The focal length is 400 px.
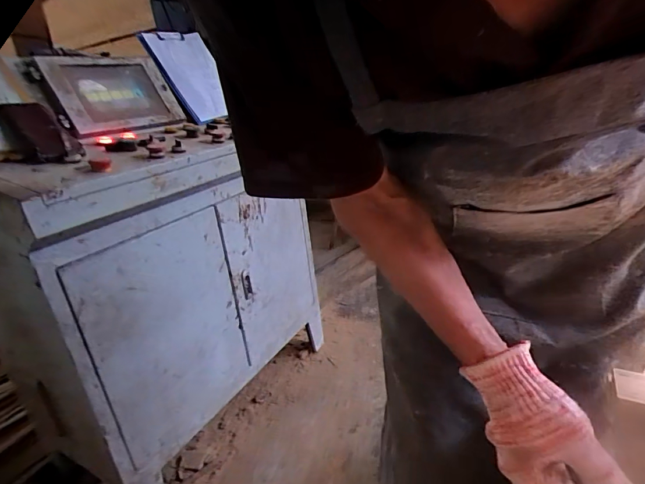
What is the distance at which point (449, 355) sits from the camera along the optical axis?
0.49 m

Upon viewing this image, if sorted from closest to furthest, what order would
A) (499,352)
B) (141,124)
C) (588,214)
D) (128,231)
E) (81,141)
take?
1. (499,352)
2. (588,214)
3. (128,231)
4. (81,141)
5. (141,124)

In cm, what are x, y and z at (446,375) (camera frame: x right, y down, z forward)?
(15.4, 16.6, 49.4)

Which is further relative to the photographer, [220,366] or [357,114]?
[220,366]

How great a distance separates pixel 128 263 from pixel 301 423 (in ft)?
2.38

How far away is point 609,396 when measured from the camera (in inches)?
18.48

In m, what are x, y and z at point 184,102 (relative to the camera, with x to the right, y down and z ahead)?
(-0.407, -0.412, 1.175)

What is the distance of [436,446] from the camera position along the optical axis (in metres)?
0.51

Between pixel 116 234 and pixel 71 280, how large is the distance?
0.367 feet

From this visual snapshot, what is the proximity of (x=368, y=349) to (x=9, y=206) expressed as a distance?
1.17 m

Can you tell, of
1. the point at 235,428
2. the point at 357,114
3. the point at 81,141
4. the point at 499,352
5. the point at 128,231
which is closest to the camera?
the point at 357,114

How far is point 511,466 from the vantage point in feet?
1.09

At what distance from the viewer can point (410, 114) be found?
0.28 meters

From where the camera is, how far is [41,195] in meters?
0.62

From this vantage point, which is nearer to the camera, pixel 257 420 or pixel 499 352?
pixel 499 352

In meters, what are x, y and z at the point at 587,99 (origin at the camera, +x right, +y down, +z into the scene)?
(0.176, -0.095, 0.264)

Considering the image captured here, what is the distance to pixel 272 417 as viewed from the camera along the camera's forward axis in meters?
1.25

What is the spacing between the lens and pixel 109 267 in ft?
2.46

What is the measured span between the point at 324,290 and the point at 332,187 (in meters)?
1.67

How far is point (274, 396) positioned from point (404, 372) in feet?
3.08

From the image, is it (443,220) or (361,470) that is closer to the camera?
(443,220)

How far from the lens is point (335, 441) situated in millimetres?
1123

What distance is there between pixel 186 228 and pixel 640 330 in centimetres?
83.5
